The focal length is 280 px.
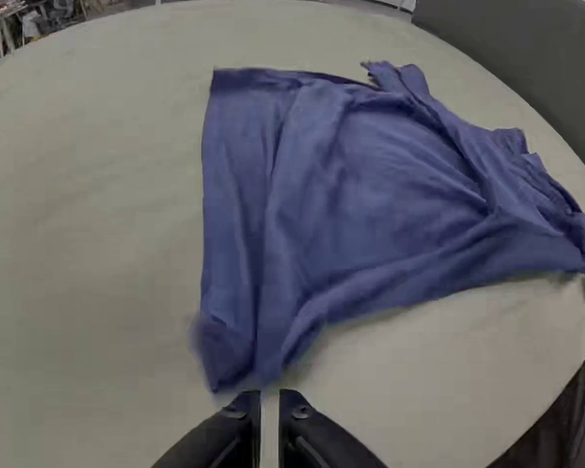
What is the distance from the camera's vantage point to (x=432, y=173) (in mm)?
283

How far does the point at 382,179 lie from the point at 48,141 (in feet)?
1.287

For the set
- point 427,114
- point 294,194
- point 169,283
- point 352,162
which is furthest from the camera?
point 427,114

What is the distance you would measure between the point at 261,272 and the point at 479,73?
1045 millimetres

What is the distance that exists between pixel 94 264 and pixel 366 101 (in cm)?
35.4

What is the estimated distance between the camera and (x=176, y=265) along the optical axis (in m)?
0.182

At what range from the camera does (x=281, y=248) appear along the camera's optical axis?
0.207 metres

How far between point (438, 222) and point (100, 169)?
1.086 ft

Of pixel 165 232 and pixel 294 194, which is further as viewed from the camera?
pixel 294 194

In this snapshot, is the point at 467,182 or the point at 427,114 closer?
the point at 467,182

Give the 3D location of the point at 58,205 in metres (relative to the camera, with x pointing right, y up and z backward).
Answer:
(-0.212, 0.034, -0.197)

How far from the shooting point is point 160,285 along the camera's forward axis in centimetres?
17.2

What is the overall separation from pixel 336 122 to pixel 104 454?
1.186ft

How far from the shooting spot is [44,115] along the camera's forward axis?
28.4 cm

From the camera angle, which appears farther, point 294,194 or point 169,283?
point 294,194

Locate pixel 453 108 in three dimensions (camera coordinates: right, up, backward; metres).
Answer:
(0.293, 0.234, -0.433)

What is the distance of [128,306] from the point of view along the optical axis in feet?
0.522

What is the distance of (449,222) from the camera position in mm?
253

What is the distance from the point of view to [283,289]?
19.1 centimetres

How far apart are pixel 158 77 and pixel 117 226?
28.7cm

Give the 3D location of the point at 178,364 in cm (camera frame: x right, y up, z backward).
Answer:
(-6.8, -7.8, -14.7)

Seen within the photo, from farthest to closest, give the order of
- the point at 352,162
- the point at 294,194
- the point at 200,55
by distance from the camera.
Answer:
the point at 200,55 > the point at 352,162 > the point at 294,194

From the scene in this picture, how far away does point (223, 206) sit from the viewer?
219 mm
